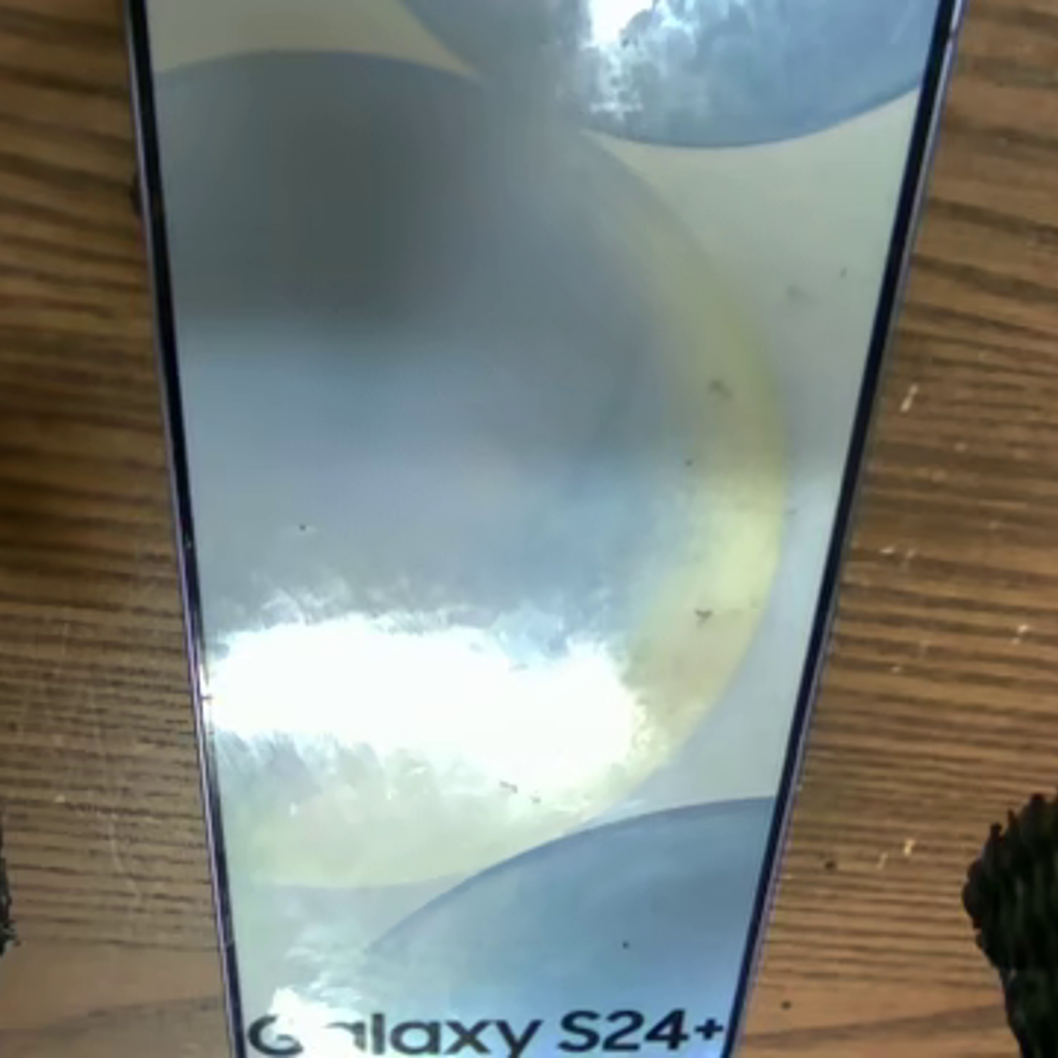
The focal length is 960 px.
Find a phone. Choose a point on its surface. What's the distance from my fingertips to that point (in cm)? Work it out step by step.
Where the fingertips would meet: at (457, 868), depth ≈ 9.5 cm
Phone: at (533, 216), depth ≈ 9.5 cm
Ahead = object depth - fingertip depth = 9.5 - 9.5 = 0.0 cm
Right of the fingertips ≈ 0.8 cm
Down from the fingertips ≈ -6.5 cm
Straight-line distance = √(ahead² + right² + down²) = √(0.0² + 0.8² + (-6.5)²) = 6.5 cm
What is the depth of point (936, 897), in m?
0.144
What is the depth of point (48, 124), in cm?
9.4
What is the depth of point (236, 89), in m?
0.090
